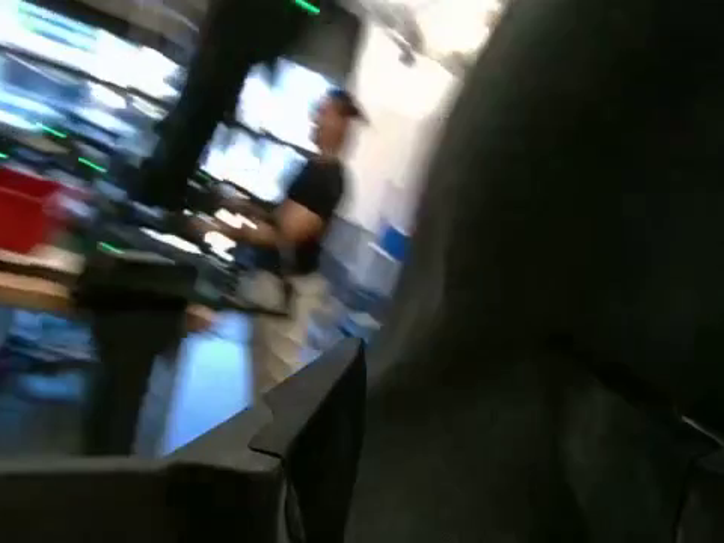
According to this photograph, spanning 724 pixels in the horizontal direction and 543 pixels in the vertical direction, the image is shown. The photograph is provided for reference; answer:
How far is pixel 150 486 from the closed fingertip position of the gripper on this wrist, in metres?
0.08

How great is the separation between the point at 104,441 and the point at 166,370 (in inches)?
2.62

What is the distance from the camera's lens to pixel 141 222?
39.2cm

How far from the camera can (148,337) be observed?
1.298ft

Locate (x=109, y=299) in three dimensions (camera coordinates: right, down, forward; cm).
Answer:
(-18.3, 2.0, 37.2)

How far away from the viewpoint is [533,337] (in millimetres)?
101

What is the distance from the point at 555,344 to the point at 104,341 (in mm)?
362

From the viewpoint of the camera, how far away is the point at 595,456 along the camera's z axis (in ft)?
0.25

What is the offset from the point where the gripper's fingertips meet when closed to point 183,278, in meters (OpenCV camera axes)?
(-0.166, -0.014, 0.308)

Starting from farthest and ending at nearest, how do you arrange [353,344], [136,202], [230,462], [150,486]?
1. [136,202]
2. [353,344]
3. [230,462]
4. [150,486]

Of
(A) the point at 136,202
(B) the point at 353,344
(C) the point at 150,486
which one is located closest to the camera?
(C) the point at 150,486

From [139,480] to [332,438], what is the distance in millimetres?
43

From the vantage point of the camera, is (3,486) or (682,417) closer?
(3,486)

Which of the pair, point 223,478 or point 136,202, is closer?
point 223,478

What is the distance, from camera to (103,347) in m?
0.38

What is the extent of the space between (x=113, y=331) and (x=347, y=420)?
1.124ft

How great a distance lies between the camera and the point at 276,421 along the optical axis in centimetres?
6.8

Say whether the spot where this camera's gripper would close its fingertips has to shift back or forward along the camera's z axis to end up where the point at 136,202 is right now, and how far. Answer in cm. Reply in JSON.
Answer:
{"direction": "forward", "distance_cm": 27.1}

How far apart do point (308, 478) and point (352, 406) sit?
0.90 inches

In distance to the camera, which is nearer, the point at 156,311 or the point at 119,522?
the point at 119,522

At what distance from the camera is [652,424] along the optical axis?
6.2 centimetres

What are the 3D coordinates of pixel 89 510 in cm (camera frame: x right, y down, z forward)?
(-2.0, 1.7, 3.7)

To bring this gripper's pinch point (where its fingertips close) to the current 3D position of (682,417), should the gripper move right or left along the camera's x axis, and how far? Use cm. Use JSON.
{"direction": "right", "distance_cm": 2.4}

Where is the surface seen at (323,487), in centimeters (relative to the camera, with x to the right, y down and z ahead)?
(-0.6, 3.2, 7.3)

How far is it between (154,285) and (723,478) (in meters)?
0.40

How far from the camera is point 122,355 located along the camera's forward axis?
0.39 metres

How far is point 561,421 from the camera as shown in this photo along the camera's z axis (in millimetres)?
90
